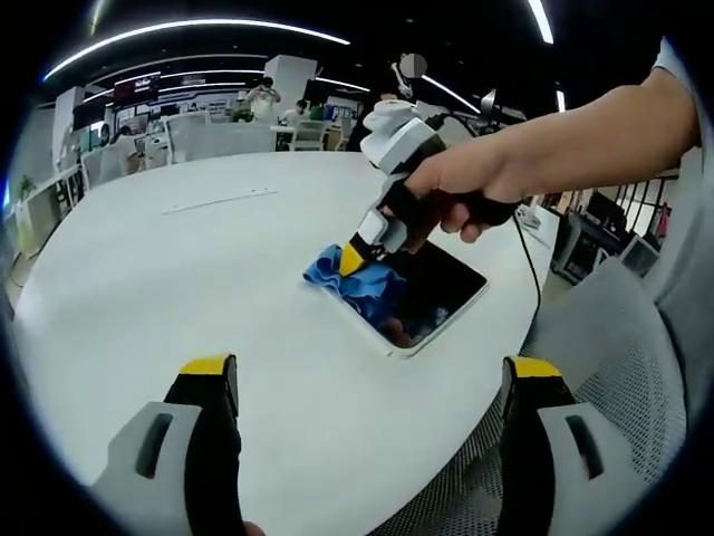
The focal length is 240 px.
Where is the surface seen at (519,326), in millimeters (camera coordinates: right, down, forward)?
(232, 88, 296)

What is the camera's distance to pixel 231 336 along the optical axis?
0.702 ft

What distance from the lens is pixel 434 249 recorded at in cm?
43.0

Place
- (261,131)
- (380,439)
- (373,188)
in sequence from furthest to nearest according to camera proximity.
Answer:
(261,131) > (373,188) > (380,439)

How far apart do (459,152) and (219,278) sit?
0.318 metres

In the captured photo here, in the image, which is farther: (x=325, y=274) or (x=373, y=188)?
(x=373, y=188)

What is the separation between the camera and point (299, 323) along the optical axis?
249mm

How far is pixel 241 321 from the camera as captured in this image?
0.766 ft

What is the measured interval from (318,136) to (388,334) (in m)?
4.369

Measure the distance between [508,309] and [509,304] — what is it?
17 millimetres

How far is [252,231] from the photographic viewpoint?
39.3cm

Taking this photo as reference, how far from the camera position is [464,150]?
16.5cm

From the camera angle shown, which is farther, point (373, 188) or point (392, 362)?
point (373, 188)

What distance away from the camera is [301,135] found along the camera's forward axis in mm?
3582

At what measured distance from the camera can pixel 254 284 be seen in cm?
28.5

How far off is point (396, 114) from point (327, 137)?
4.386m

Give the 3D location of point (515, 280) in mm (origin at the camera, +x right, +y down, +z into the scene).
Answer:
(299, 24, 404)

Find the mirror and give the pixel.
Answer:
(430, 293)

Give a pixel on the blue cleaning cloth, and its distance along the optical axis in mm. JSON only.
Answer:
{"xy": [355, 279], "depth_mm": 272}
